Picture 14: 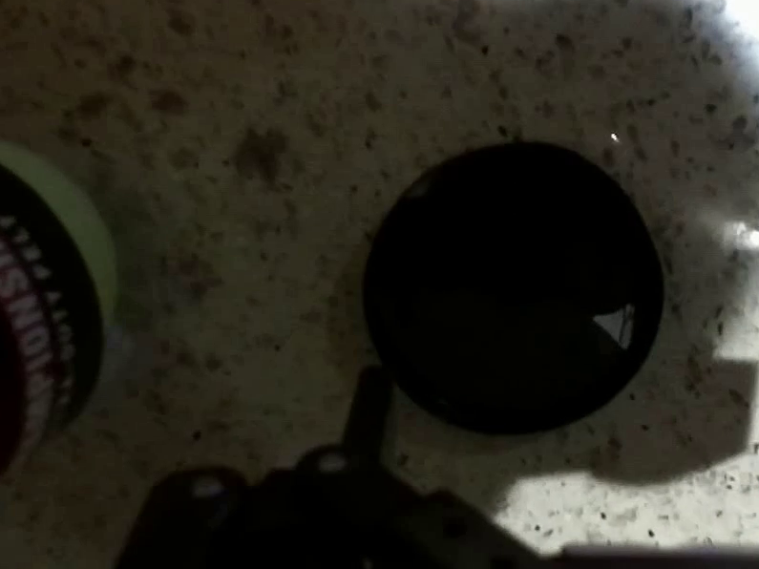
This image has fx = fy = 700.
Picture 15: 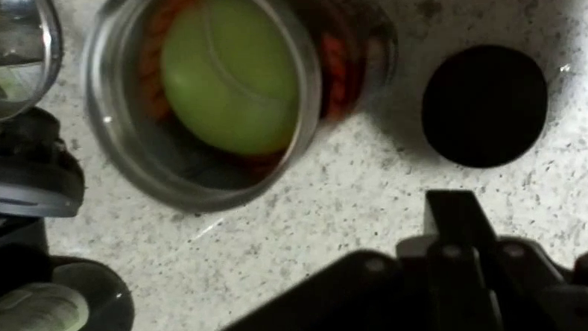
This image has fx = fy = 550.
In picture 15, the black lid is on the right.
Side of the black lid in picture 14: right.
